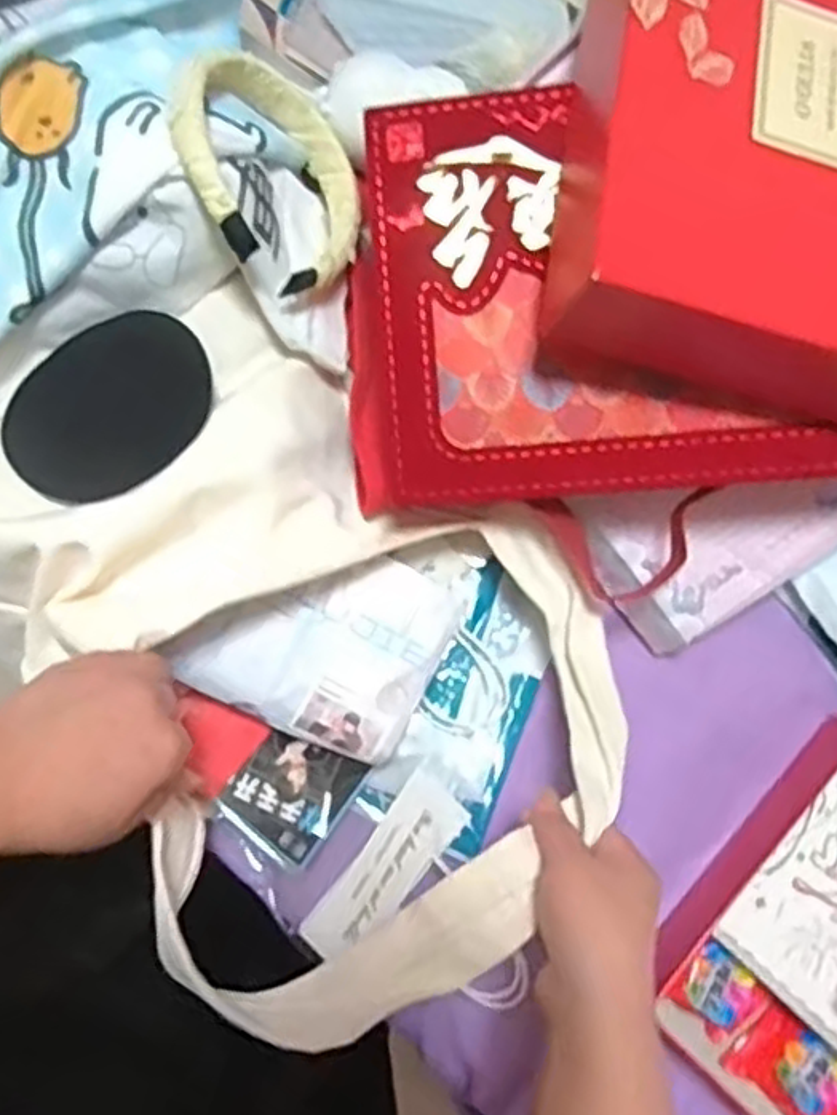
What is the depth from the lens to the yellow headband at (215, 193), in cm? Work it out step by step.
Opposite edges: (201, 56), (335, 285)
Physical size across the line of sight ≈ 16.2 cm
Size in pixels = √((335 − 201)² + (285 − 56)²) = 265 px
Focal length ≈ 920 px
Depth = focal length × physical size / size in pixels = 920 × 16.2 / 265 = 56.2 cm
